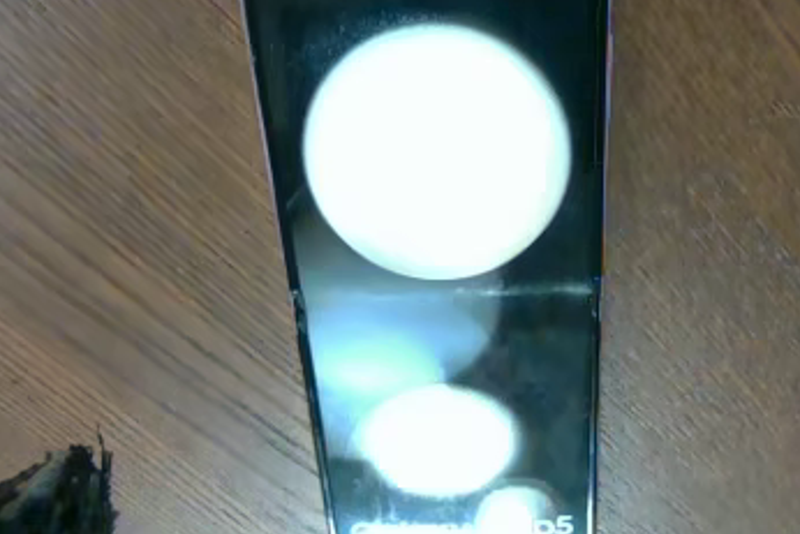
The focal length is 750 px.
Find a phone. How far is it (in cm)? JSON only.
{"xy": [428, 19], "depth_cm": 14.6}
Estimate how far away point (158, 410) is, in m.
0.192
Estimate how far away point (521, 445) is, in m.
0.186
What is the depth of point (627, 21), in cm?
15.4
